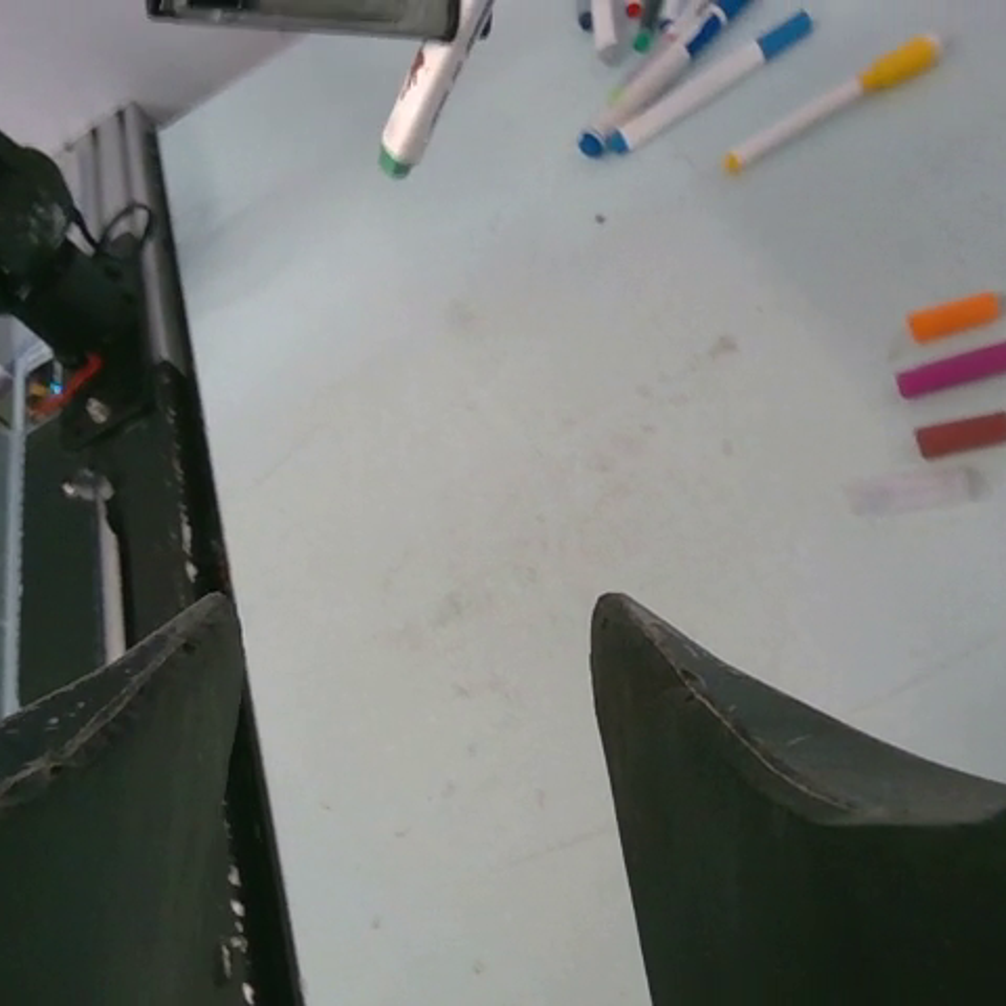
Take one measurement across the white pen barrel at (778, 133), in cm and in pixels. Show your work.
True size ≈ 7.3 cm
Edges: (728, 164), (861, 84)
Size in pixels = √((861 − 728)² + (164 − 84)²) = 155 px
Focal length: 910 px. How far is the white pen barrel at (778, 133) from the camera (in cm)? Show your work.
Distance = focal length × true size / size in pixels = 910 × 7.3 / 155 = 42.9 cm
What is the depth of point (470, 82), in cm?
60.3
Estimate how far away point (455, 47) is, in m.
0.242
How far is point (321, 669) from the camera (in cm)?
41.7
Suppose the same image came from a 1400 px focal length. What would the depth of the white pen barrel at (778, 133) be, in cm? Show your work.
Distance = focal length × true size / size in pixels = 1400 × 7.3 / 155 = 65.9 cm
